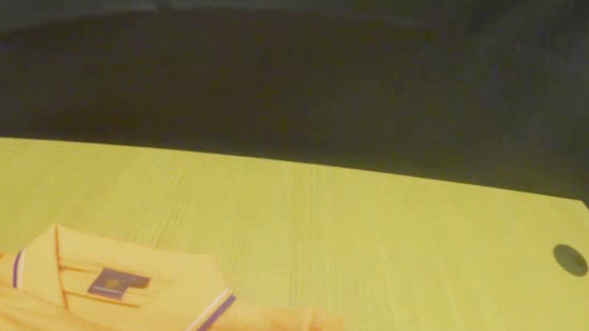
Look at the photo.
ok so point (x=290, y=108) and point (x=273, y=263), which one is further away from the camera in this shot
point (x=290, y=108)
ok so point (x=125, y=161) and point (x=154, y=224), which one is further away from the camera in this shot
point (x=125, y=161)
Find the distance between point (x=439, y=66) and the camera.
13.6 inches
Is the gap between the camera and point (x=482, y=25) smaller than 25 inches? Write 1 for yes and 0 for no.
1
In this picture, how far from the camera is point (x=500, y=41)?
12.7 inches
